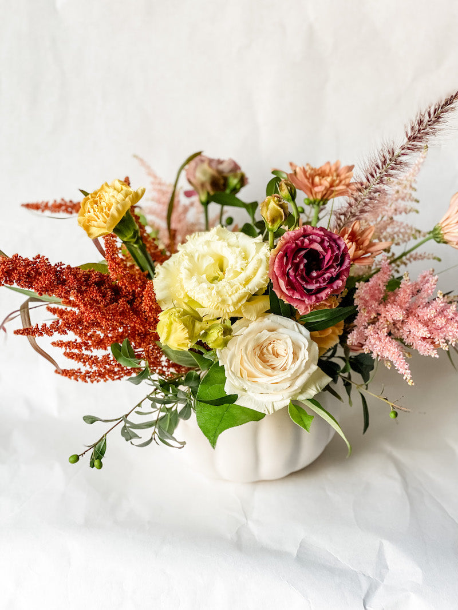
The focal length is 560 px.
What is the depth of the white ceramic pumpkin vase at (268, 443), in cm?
67.6
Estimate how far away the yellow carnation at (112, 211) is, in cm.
55.8
